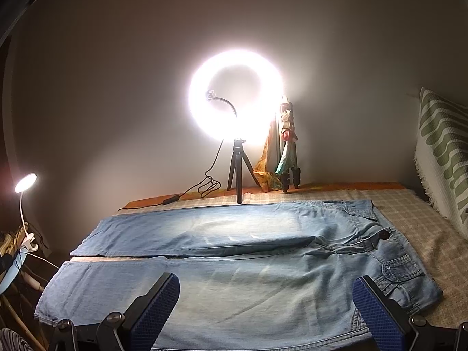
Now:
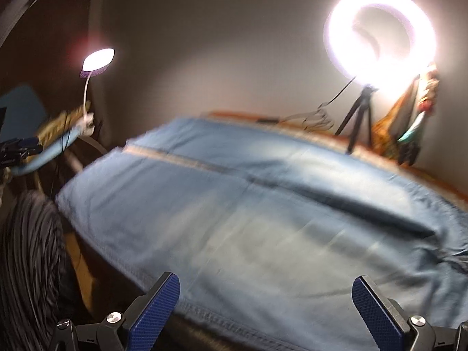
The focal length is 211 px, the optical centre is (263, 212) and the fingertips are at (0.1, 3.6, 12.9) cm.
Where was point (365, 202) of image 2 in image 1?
[252, 241]
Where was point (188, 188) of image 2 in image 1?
[129, 277]
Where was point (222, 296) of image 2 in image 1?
[173, 336]
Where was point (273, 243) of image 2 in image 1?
[193, 295]
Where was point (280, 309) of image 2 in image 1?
[209, 332]
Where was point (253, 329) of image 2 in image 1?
[197, 349]
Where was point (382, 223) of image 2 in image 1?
[270, 249]
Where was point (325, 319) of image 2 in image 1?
[240, 329]
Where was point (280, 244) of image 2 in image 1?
[198, 294]
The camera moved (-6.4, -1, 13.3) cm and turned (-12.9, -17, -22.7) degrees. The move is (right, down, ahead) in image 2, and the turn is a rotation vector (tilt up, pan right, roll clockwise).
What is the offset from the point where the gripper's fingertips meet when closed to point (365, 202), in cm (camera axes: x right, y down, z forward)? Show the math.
In image 1: (252, 241)
Lens distortion: too large to triangulate
Estimated depth ~ 32.3 cm
Right of the camera ~ 17.0 cm
Down from the camera ~ -1.6 cm
From the fingertips = (right, down, depth) - fingertips = (17.0, -1.6, 32.3) - (0.1, 3.6, 12.9) = (16.9, -5.2, 19.4) cm
Is that point where the fingertips would close? no
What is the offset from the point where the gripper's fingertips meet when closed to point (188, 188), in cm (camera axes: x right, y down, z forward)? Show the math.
In image 1: (129, 277)
Lens distortion: too large to triangulate
Estimated depth ~ 34.6 cm
Right of the camera ~ -13.0 cm
Down from the camera ~ -4.2 cm
From the fingertips = (right, down, depth) - fingertips = (-13.0, -4.2, 34.6) - (0.1, 3.6, 12.9) = (-13.1, -7.8, 21.7) cm
Is that point where the fingertips would close? no
